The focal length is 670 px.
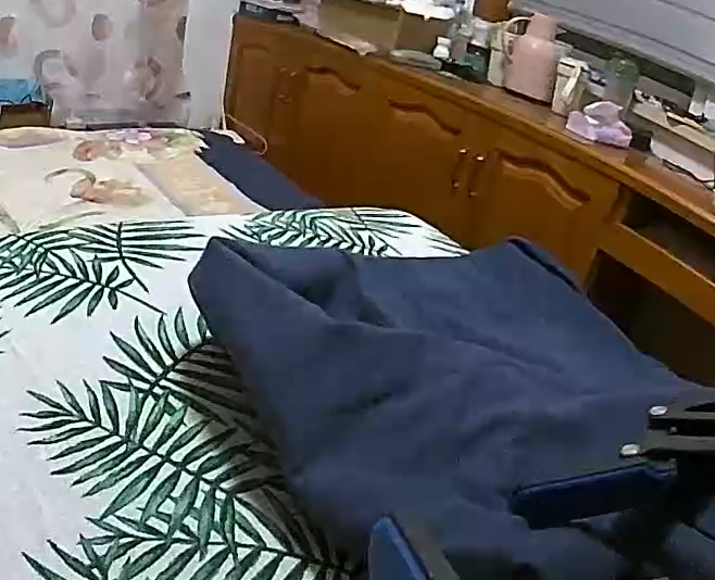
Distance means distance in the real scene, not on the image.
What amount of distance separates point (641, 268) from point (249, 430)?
1270mm

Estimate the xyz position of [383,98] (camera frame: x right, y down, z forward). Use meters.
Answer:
(0.090, -0.528, 1.825)

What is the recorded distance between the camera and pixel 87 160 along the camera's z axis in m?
1.255

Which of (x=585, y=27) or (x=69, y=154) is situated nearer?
(x=69, y=154)

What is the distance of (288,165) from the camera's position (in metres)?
2.157

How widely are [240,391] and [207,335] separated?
0.154 ft

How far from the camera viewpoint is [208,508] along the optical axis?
0.235 metres

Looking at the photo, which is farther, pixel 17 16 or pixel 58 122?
pixel 58 122

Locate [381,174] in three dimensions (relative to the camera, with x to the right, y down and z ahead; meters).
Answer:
(0.076, -0.319, 1.860)

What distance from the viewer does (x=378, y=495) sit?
0.757 ft

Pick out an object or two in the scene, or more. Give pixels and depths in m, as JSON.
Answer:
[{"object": "wooden cabinet", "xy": [451, 159], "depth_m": 1.687}, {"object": "bed", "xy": [73, 493], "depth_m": 0.220}]

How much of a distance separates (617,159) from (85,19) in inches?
61.80

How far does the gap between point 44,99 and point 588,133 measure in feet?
4.824

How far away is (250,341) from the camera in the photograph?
0.273m

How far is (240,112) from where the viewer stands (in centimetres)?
231.1

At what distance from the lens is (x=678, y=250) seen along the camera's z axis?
131.8cm

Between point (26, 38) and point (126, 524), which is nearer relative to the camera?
point (126, 524)

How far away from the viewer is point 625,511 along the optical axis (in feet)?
0.775
